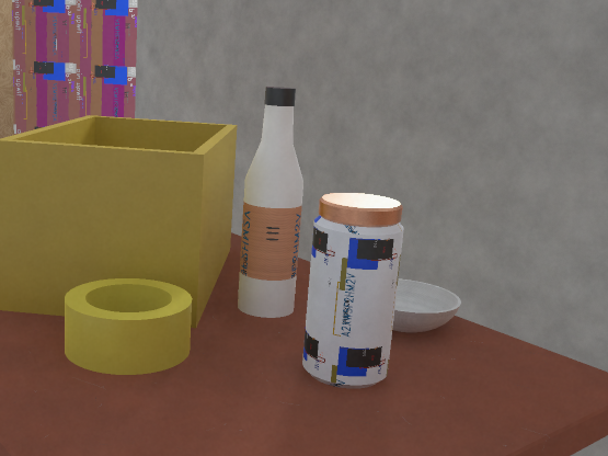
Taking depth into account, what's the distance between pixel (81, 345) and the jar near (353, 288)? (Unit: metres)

Going straight from pixel (81, 345) to the jar near (353, 288) covers 0.229 m.

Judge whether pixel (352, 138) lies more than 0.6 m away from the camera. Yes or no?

yes

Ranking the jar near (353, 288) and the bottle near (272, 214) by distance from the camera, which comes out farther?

Checking the jar near (353, 288) against the bottle near (272, 214), the farther from the camera turns out to be the bottle.

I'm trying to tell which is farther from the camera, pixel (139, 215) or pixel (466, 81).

Between pixel (139, 215) and pixel (466, 81), the object deeper in the scene is pixel (466, 81).

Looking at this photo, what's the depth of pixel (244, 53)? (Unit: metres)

In this image, the depth of pixel (244, 53) is roughly 1.595 m.

